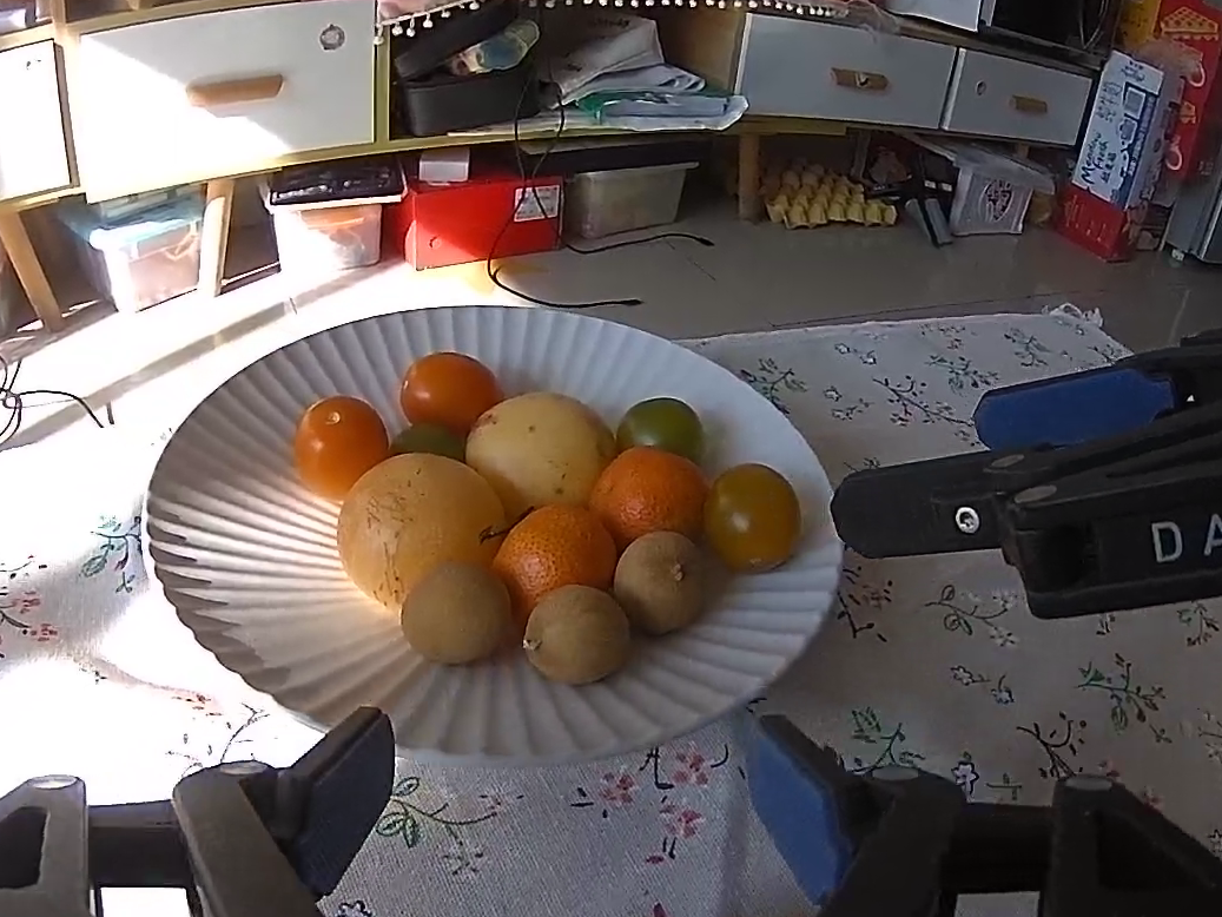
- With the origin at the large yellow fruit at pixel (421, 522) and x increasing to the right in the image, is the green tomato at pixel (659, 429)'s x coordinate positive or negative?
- Positive.
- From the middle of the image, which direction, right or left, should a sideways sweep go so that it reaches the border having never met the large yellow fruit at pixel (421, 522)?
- Right.
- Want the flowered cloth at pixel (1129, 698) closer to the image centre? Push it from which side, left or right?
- Right.
